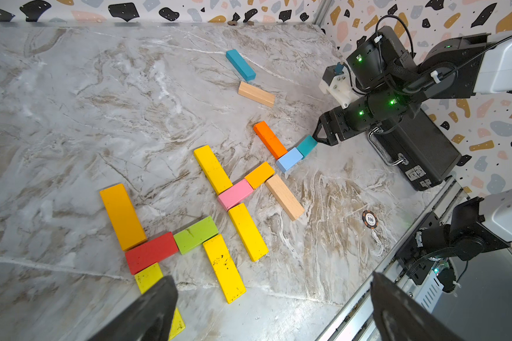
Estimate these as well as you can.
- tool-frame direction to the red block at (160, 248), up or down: Down.
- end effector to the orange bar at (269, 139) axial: 13.9 inches.
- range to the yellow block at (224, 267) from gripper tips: 9.0 inches.
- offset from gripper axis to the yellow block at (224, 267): 2.9 inches left / 6.5 inches down.
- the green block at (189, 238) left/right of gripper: Left.
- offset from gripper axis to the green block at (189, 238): 5.0 inches left / 5.1 inches down.
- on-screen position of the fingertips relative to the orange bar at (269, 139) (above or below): Below.
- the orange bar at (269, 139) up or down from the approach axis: Down.
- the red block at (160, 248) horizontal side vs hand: Left.
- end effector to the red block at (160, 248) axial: 5.6 inches.
